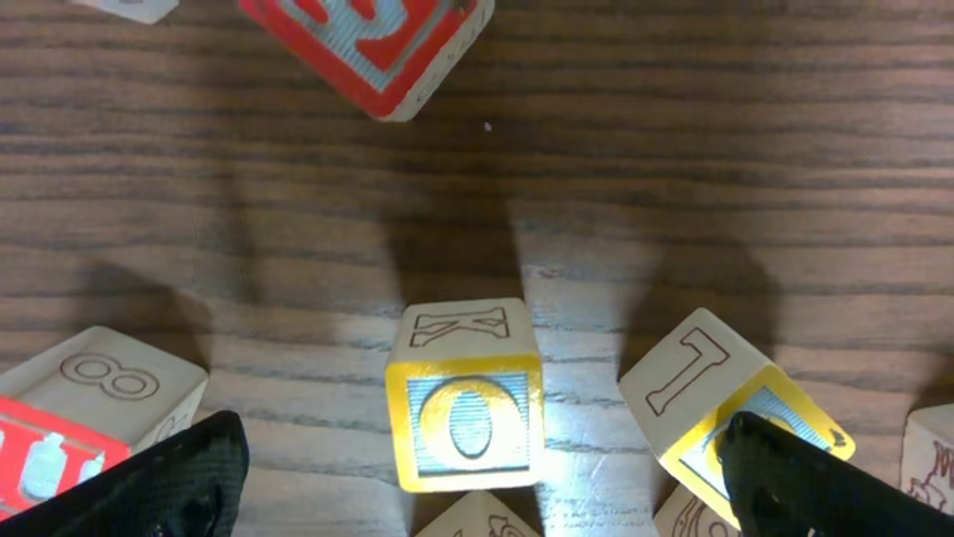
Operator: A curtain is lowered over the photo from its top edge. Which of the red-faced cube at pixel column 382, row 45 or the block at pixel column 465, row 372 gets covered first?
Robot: the red-faced cube
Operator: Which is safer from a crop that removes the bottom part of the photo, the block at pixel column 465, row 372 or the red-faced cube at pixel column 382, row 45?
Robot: the red-faced cube
